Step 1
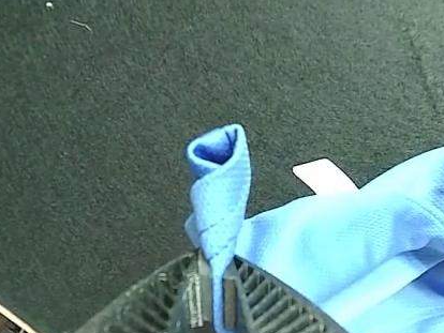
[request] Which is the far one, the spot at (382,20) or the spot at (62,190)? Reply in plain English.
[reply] I'd go with the spot at (62,190).
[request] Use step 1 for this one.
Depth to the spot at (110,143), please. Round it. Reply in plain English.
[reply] Somewhere near 24 centimetres.
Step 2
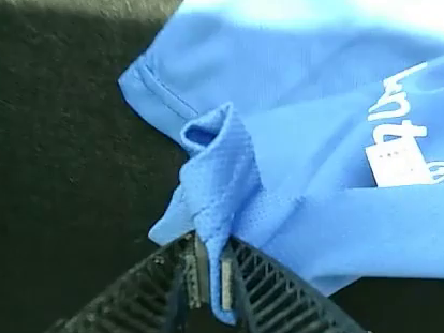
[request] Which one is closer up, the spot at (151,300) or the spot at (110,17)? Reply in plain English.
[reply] It's the spot at (151,300).
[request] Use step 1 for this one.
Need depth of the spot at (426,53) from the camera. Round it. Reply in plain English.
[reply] Around 20 centimetres.
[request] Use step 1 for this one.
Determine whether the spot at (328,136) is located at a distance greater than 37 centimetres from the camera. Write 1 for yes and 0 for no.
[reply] 0
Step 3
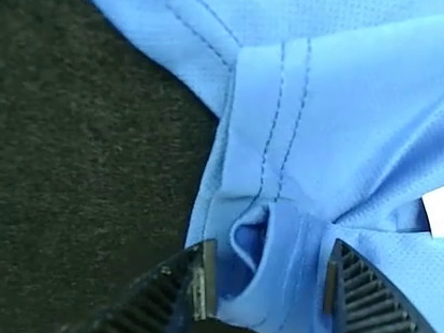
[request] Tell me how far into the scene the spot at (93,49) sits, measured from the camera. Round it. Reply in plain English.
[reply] The spot at (93,49) sits about 12 centimetres away.
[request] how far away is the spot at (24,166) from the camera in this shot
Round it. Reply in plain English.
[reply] Estimated at 14 centimetres.
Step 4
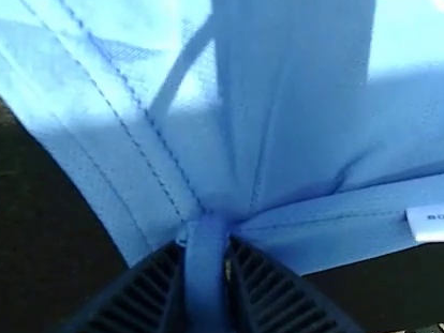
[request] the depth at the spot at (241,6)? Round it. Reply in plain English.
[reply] 11 centimetres from the camera.
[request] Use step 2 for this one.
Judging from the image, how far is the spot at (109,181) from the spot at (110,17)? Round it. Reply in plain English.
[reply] My estimate is 8 centimetres.
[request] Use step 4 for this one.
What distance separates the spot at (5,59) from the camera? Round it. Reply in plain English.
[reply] I'd estimate 11 centimetres.
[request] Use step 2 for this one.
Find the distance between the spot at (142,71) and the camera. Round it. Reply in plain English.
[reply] That's 22 centimetres.
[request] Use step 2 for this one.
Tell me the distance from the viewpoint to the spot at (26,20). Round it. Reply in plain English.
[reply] About 22 centimetres from the camera.
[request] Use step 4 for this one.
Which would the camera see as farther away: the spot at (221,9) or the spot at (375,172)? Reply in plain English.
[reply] The spot at (375,172), by depth.
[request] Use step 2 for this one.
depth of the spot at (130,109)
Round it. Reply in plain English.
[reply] Estimated at 23 centimetres.
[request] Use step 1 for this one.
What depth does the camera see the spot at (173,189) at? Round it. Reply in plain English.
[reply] About 23 centimetres.
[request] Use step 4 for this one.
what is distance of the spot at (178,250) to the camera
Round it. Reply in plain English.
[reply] 12 centimetres or so.
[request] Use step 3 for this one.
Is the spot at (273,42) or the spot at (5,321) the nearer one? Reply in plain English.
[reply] The spot at (273,42) is in front.
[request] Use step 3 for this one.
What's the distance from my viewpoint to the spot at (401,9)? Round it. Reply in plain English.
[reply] The depth is 11 centimetres.
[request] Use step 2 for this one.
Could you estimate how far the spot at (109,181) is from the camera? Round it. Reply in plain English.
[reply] Close to 24 centimetres.
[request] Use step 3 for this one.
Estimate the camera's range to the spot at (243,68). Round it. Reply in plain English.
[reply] 11 centimetres.
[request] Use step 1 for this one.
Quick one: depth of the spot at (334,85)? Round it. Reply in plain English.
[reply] I'd say 21 centimetres.
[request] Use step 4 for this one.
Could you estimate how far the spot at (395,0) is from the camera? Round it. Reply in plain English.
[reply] That's 11 centimetres.
